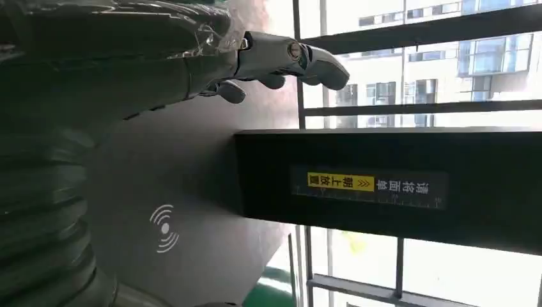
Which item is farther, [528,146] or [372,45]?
[372,45]

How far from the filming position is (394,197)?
14.00 inches

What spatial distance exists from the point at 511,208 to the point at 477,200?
0.034m

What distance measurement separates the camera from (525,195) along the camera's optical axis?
30.3cm

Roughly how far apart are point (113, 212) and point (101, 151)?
5.6cm

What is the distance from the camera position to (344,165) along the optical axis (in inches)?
14.61

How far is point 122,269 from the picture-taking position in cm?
25.3

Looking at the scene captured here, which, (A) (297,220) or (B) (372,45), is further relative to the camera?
(B) (372,45)

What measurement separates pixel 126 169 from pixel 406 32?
2215mm

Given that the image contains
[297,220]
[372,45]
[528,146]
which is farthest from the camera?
[372,45]

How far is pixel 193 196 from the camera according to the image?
348 mm

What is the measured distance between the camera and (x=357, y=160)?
363 millimetres

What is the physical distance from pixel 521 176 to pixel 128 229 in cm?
41.8

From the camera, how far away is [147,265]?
281 mm

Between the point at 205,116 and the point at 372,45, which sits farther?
the point at 372,45

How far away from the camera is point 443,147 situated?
324 millimetres

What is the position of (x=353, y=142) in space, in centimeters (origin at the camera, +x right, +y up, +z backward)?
(10.2, 1.7, -36.1)

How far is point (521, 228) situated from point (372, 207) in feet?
0.538

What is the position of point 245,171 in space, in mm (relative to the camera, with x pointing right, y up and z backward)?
(-49, -26, -440)

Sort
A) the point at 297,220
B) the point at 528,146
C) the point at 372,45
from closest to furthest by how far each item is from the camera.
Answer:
1. the point at 528,146
2. the point at 297,220
3. the point at 372,45

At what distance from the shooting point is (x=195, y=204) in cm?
35.3

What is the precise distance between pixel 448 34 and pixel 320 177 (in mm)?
2113

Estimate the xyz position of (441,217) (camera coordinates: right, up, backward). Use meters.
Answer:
(0.207, -0.079, -0.340)
